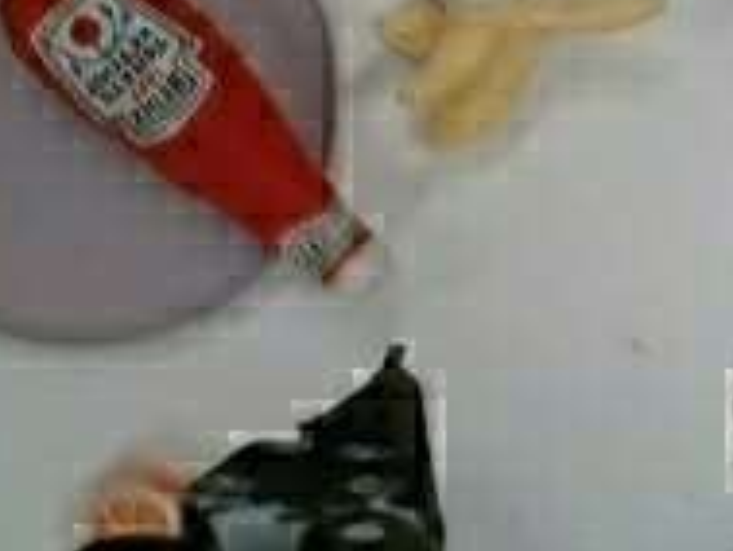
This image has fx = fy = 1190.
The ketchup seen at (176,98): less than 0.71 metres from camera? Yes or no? Yes
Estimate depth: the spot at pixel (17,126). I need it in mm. About 554 millimetres.
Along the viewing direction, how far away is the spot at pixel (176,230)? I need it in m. Estimated at 0.56 metres.
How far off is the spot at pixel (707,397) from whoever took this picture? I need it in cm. Roughly 59 centimetres.
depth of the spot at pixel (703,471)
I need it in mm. Close to 590 millimetres.
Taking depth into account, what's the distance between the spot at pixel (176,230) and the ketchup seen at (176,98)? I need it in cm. Approximately 7 centimetres.
